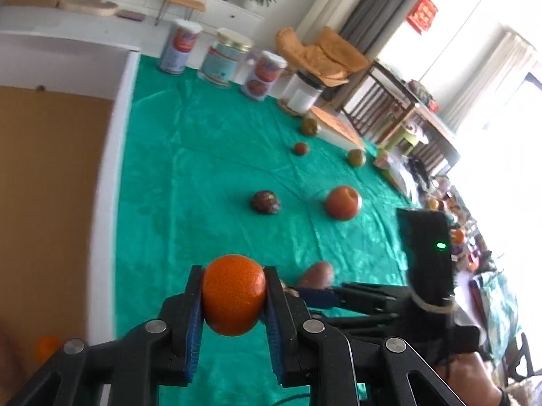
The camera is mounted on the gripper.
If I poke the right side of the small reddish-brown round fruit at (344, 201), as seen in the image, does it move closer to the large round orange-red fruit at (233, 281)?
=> yes
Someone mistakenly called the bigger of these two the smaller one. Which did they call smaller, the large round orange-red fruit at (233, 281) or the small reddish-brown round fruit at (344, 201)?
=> the small reddish-brown round fruit
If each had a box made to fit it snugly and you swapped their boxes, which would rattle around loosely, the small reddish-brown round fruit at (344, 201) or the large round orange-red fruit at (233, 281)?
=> the large round orange-red fruit
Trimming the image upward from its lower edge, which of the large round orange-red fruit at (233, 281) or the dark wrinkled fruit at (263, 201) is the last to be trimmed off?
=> the dark wrinkled fruit
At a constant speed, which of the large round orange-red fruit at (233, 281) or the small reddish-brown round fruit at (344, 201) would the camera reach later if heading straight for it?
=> the small reddish-brown round fruit
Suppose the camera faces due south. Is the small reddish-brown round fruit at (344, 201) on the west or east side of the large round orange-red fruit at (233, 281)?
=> west
